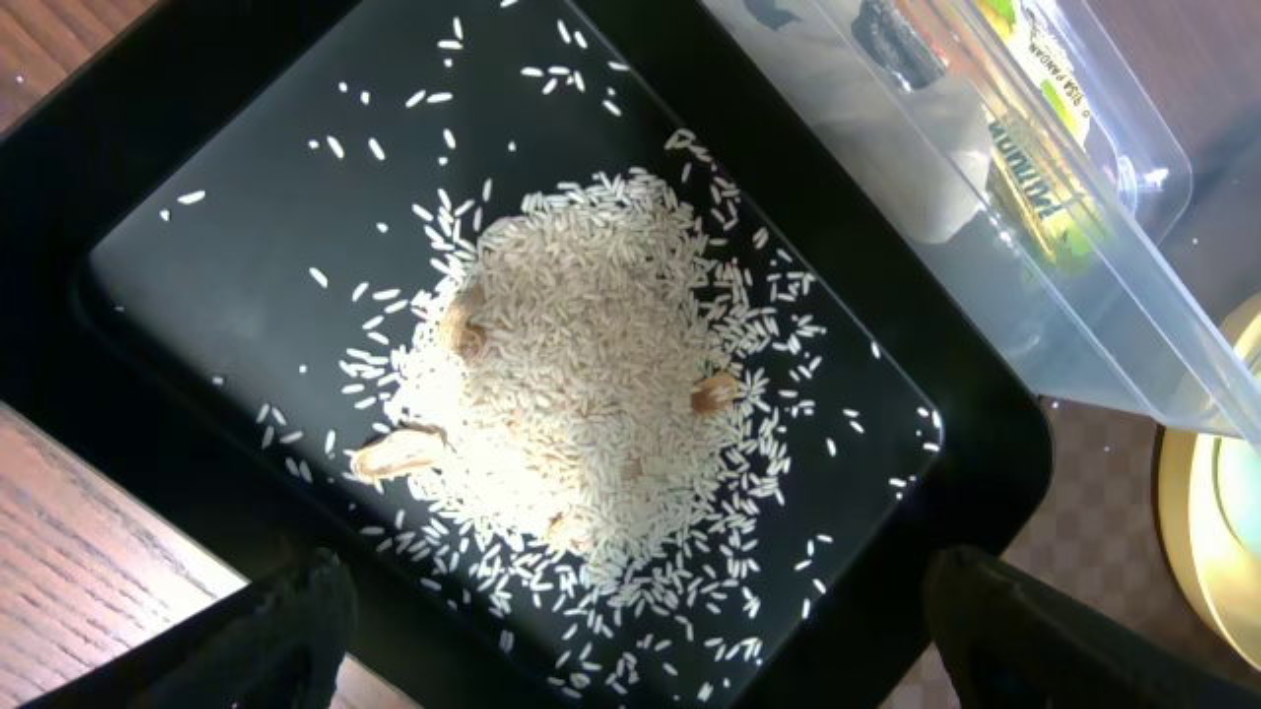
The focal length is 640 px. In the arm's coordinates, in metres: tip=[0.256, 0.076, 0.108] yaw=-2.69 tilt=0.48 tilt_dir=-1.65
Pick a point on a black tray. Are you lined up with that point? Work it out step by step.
Black tray: at (196, 217)
Going straight down, the gripper lands at: (540, 445)
Gap right in the picture ≈ -0.097 m
Gap up in the picture ≈ 0.067 m
Picture right, in the arm's axes = (cos(yaw), sin(yaw)) = (cos(-2.69), sin(-2.69)) = (-0.900, -0.436)
Picture up, in the arm's axes = (-sin(yaw), cos(yaw)) = (0.436, -0.900)
Move = gap right * picture right + gap up * picture up = -0.097 * (-0.900, -0.436) + 0.067 * (0.436, -0.900) = (0.117, -0.018) m
Goal = tip + move = (0.256, 0.076) + (0.117, -0.018) = (0.373, 0.058) m
Length of the move = sqrt(0.117^2 + (-0.018)^2) = 0.118 m
Lined up (within 0.02 m)? 0.118 >= 0.02, so no
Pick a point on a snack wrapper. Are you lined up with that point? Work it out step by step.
Snack wrapper: at (1035, 136)
Going straight down, the gripper lands at: (540, 445)
Gap right in the picture ≈ 0.095 m
Gap up in the picture ≈ 0.081 m
Picture right, in the arm's axes = (cos(yaw), sin(yaw)) = (cos(-2.69), sin(-2.69)) = (-0.900, -0.436)
Picture up, in the arm's axes = (-sin(yaw), cos(yaw)) = (0.436, -0.900)
Move = gap right * picture right + gap up * picture up = 0.095 * (-0.900, -0.436) + 0.081 * (0.436, -0.900) = (-0.050, -0.114) m
Goal = tip + move = (0.256, 0.076) + (-0.050, -0.114) = (0.206, -0.038) m
Length of the move = sqrt((-0.050)^2 + (-0.114)^2) = 0.124 m
Lined up (within 0.02 m)? 0.124 >= 0.02, so no
